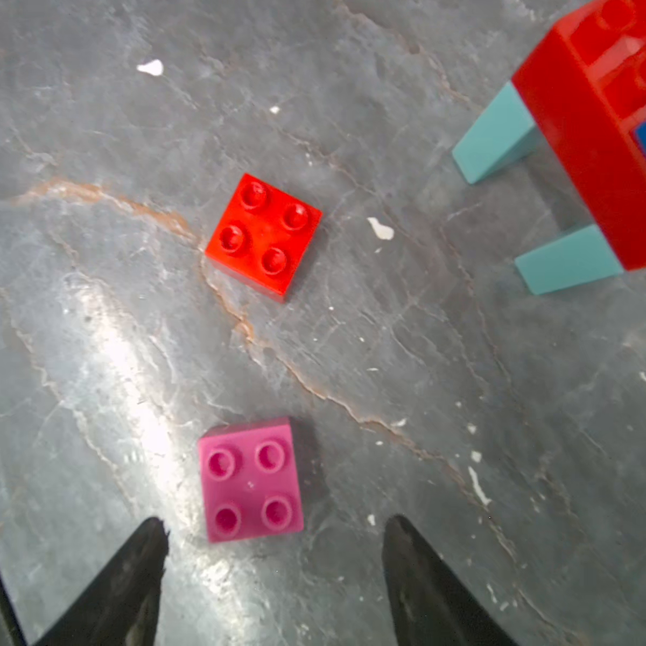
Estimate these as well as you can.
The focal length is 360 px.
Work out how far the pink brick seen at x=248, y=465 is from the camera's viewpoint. 11.9cm
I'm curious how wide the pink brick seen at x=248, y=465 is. 3.1cm
